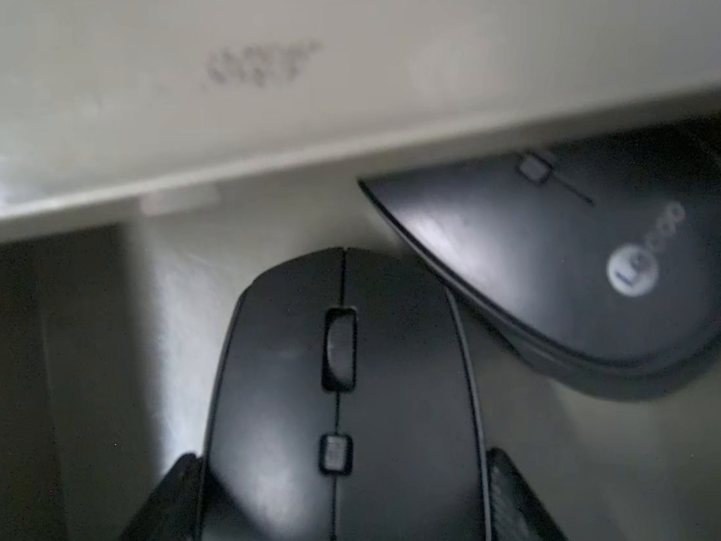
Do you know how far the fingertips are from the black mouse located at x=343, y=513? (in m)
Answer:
0.019 m
